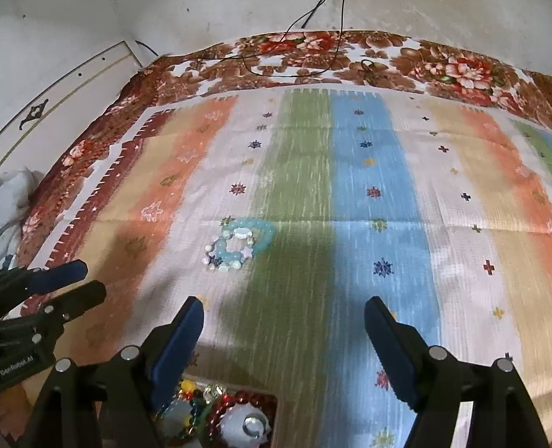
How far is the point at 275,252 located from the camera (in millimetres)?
294

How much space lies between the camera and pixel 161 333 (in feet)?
0.276

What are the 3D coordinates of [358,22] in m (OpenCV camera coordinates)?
(0.293, -0.750, 0.700)

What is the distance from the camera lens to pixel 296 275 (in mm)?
272

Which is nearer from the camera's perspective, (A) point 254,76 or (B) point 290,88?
(B) point 290,88

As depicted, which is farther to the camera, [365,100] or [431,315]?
[365,100]

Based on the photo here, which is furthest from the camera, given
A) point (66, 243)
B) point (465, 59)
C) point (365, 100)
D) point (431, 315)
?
point (465, 59)

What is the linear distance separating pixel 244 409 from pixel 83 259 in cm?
33.7

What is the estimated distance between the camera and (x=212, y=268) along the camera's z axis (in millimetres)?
290

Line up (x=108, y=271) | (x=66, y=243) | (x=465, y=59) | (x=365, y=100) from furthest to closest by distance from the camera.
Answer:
(x=465, y=59) → (x=365, y=100) → (x=66, y=243) → (x=108, y=271)

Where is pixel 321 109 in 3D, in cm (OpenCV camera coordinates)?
(9.2, -24.1, 49.5)

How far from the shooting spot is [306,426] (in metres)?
0.169

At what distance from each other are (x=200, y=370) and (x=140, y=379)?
0.181m

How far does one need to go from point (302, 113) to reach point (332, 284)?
0.370 m

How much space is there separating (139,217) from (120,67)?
0.952 m

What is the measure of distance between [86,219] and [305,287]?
16.54 inches

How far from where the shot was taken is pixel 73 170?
1.715 feet

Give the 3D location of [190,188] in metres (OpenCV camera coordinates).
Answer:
(-0.135, -0.057, 0.389)

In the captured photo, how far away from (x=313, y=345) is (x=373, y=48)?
884 mm

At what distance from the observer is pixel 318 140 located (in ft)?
1.398

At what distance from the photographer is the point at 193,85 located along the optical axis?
2.337ft

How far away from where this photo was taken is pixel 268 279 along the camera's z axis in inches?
10.74

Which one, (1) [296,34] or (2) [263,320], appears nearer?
(2) [263,320]
